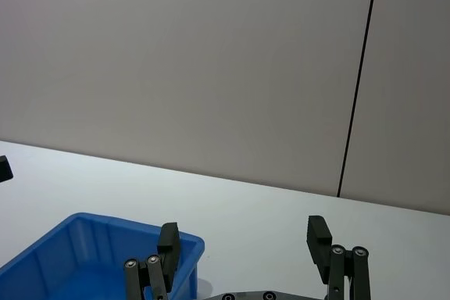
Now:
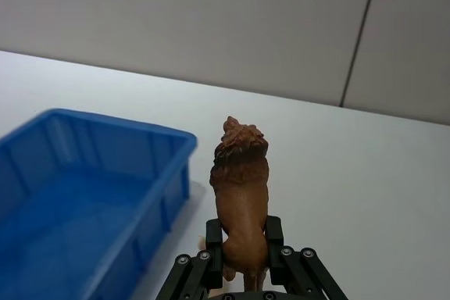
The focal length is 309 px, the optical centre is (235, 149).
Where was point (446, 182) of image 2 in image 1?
[442, 276]
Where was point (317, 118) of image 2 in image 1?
[316, 210]
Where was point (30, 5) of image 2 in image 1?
[61, 109]
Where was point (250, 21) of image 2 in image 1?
[251, 123]
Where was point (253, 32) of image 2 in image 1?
[254, 132]
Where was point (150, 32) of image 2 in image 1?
[163, 132]
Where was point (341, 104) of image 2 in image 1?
[338, 194]
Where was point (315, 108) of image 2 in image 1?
[313, 200]
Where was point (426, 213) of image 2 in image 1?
out of view
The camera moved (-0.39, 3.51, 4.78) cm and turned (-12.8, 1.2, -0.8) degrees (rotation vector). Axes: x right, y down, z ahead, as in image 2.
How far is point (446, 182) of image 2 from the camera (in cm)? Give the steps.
In image 1: (442, 276)
Lens distortion: small
Without the rotation = (442, 276) rotated by (12.8, -1.2, 0.8) degrees = (419, 202)
Parallax in x = 419 - 446 = -27 px
Pixels from centre = 419 - 235 = 184 px
Depth = (focal length · move right - pixels from centre · move ahead) / parallax = (309 · (-0.39) - 184 · 4.78) / (-27) = (-120.51 - 879.52) / (-27) = -1000.03 / (-27) = 37.0 cm
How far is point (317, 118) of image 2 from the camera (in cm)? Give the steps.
In image 1: (316, 210)
Lens distortion: small
Without the rotation = (316, 210) rotated by (12.8, -1.2, 0.8) degrees = (307, 141)
Parallax in y = 141 - 118 = 23 px
Pixels from centre = 141 - 149 = -8 px
Depth = (focal length · move down - pixels from centre · move ahead) / parallax = (309 · 3.51 - (-8) · 4.78) / 23 = (1084.59 - (-38.24)) / 23 = 1122.83 / 23 = 48.8 cm
